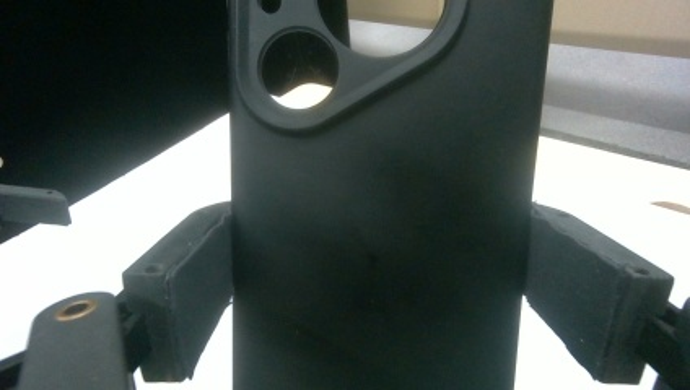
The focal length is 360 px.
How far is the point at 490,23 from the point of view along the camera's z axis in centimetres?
7.1

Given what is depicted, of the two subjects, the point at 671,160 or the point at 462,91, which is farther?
the point at 671,160

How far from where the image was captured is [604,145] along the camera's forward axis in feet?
4.645

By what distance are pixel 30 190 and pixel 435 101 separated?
27.2 centimetres

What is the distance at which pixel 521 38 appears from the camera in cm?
7.2

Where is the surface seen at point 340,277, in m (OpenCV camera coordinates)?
(-0.001, 0.018, 0.080)

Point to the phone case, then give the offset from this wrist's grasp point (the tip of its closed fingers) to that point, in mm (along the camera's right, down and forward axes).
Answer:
(383, 195), offset (-1, -6, -36)

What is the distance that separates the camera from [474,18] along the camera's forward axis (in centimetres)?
7.2

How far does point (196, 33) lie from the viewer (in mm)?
879

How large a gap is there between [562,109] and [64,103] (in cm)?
184.2

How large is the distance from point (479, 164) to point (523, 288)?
0.109 feet

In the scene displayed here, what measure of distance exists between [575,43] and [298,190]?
1726 mm

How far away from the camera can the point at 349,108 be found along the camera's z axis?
2.91 inches

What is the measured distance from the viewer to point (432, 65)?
0.072 m

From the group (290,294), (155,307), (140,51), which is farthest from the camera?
(140,51)

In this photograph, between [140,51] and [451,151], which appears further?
[140,51]

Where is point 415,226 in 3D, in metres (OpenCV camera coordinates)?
(0.015, 0.007, 0.077)

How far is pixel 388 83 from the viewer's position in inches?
2.87
